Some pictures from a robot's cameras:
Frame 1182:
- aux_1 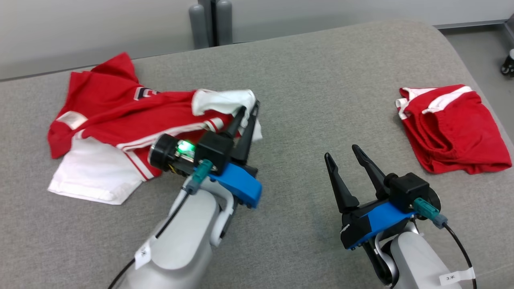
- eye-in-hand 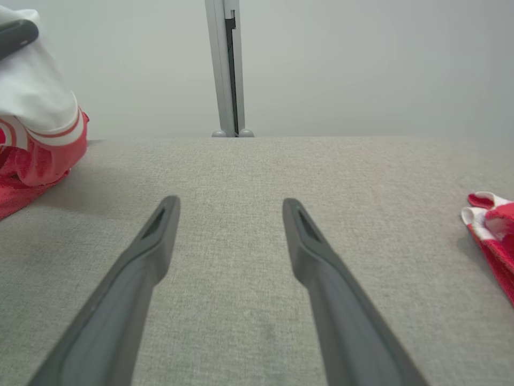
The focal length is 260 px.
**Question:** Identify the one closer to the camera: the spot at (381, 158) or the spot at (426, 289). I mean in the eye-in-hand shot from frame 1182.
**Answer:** the spot at (426, 289)

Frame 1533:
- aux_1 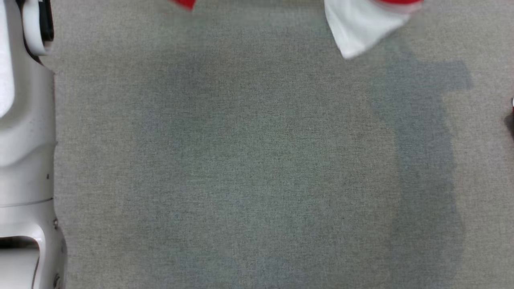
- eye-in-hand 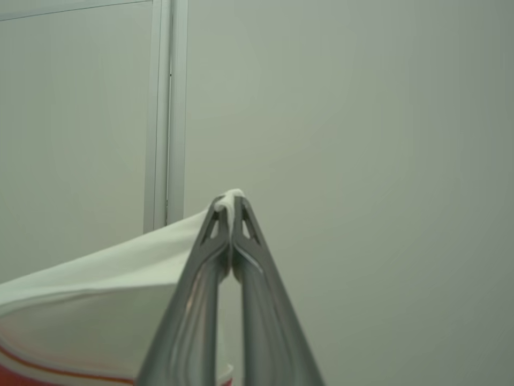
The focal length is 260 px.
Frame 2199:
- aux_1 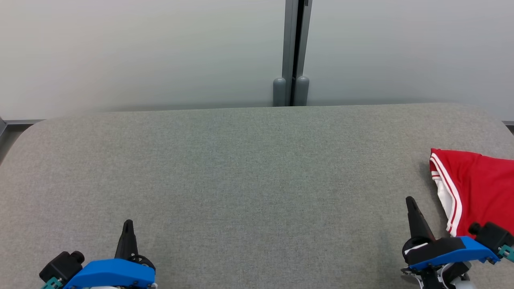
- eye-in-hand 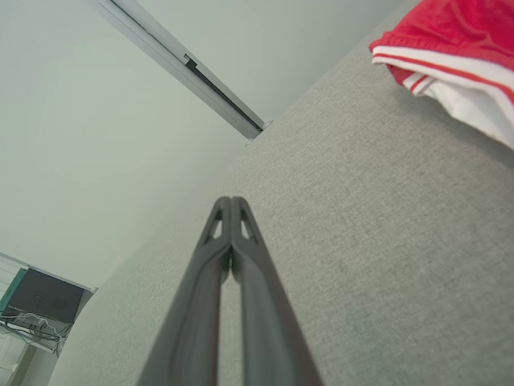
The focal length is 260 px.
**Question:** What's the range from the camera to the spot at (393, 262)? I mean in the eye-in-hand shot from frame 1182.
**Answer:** 192 millimetres

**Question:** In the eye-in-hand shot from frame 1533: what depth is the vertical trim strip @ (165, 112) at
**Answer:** 500 millimetres

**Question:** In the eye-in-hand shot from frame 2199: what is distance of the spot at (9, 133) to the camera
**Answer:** 636 millimetres

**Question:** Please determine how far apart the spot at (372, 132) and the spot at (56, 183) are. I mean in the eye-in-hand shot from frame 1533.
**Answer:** 602 millimetres

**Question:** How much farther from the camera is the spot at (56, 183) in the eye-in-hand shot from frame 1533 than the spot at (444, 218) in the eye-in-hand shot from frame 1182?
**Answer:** 256 millimetres

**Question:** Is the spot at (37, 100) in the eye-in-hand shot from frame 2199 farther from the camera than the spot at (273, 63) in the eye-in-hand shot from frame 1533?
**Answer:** yes

